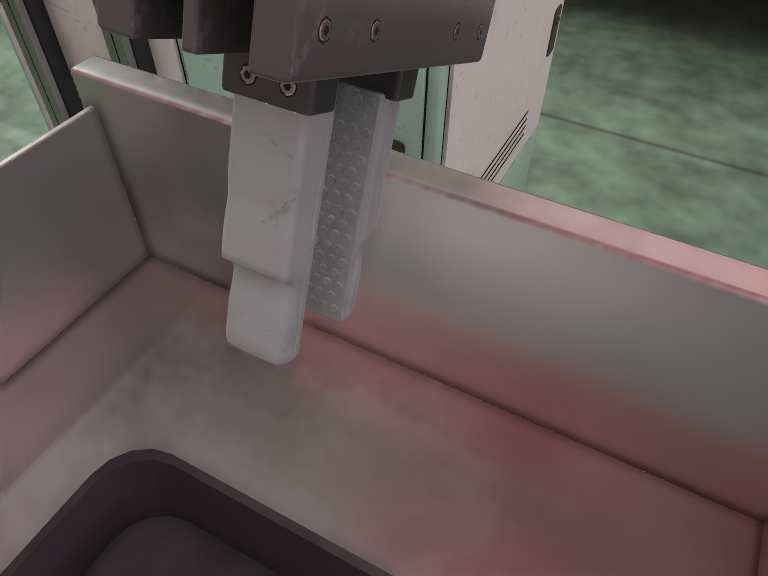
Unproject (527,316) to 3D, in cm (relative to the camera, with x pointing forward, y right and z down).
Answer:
(28.8, 6.5, 1.3)

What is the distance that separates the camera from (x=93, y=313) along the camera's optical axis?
386 mm

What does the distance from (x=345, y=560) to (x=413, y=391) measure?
11.0 centimetres

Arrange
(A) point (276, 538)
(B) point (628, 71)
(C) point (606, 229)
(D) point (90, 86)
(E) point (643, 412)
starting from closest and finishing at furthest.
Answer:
(C) point (606, 229), (A) point (276, 538), (E) point (643, 412), (D) point (90, 86), (B) point (628, 71)

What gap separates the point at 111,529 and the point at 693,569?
262 millimetres

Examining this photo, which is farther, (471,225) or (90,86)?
(90,86)

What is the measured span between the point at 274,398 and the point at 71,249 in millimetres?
143

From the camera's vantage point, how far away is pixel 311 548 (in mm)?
264

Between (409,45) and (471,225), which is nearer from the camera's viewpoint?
(409,45)

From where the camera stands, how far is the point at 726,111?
185.6 centimetres

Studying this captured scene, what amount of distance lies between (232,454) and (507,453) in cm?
13.9

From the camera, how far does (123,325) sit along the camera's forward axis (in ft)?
1.25

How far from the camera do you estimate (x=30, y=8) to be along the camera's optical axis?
0.66m

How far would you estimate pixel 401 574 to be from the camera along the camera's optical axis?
283 millimetres

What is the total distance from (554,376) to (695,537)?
0.10 meters

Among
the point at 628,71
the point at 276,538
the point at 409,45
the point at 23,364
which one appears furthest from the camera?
the point at 628,71

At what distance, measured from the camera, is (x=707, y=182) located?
1626 mm

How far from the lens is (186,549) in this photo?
0.29 m

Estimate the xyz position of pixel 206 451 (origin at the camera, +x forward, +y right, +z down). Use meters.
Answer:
(0.324, -0.090, 0.083)

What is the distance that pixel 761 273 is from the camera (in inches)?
9.19

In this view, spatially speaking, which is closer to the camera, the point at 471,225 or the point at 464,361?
the point at 471,225

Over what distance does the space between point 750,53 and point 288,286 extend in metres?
2.41

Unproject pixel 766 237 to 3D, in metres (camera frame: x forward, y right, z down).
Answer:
(1.486, 0.891, -0.118)
